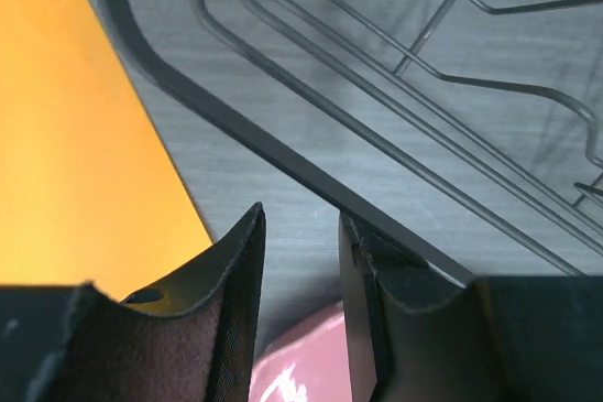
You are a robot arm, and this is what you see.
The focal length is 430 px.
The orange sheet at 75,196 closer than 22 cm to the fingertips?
yes
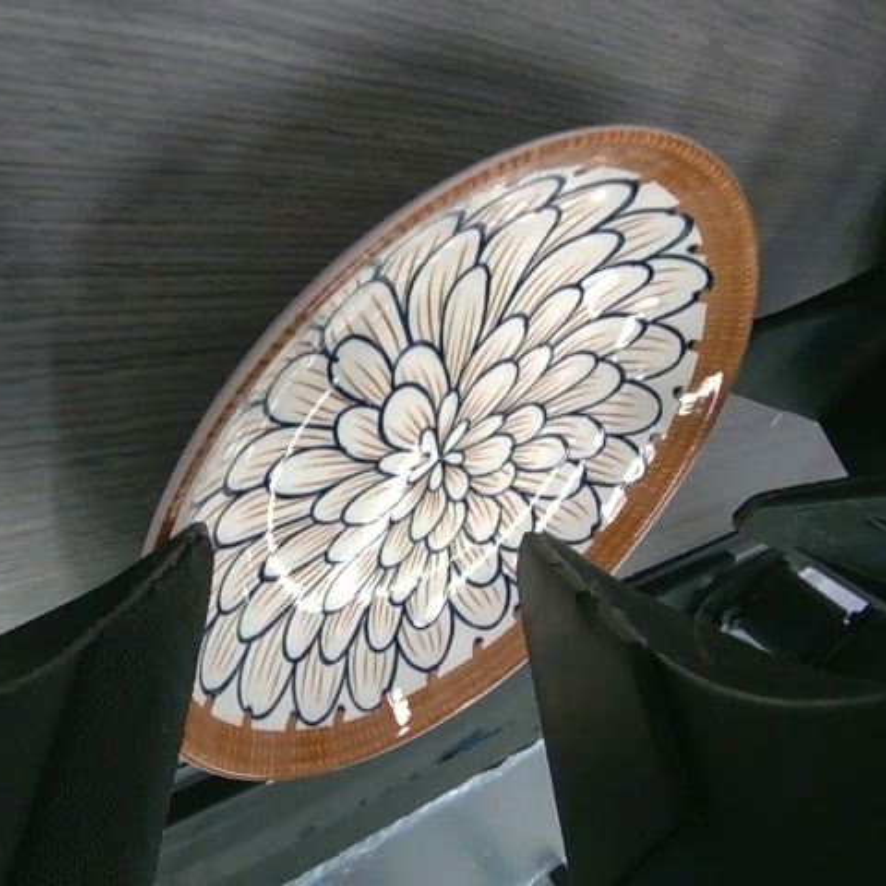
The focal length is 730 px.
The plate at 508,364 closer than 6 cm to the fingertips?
no
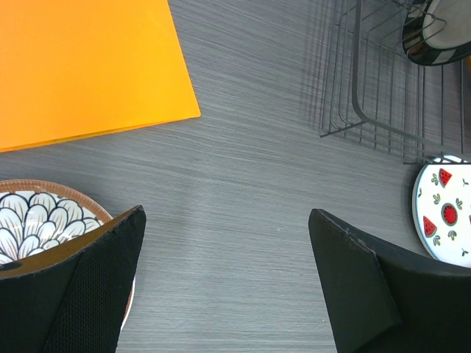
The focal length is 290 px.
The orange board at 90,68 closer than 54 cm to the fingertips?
yes
